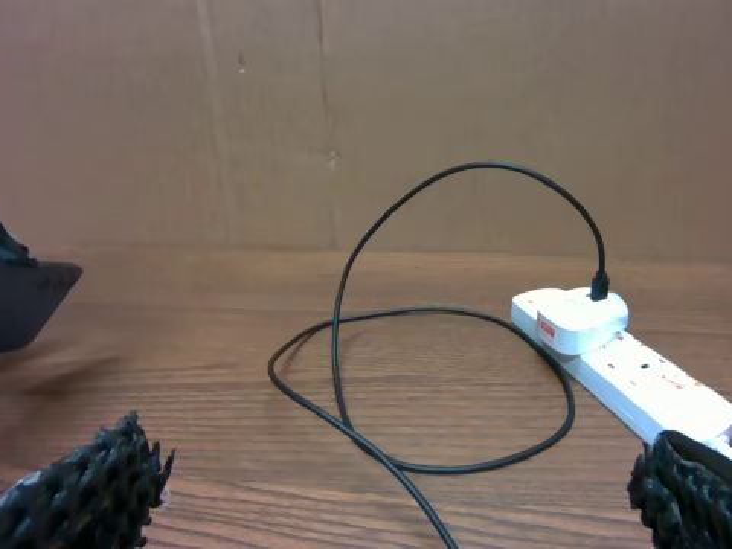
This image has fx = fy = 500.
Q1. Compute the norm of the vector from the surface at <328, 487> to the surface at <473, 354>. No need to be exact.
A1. About 0.17 meters.

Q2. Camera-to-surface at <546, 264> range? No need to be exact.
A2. About 0.58 meters.

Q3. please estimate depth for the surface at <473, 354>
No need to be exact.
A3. About 0.43 meters.

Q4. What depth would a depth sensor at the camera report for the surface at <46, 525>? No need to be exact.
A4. About 0.07 meters.

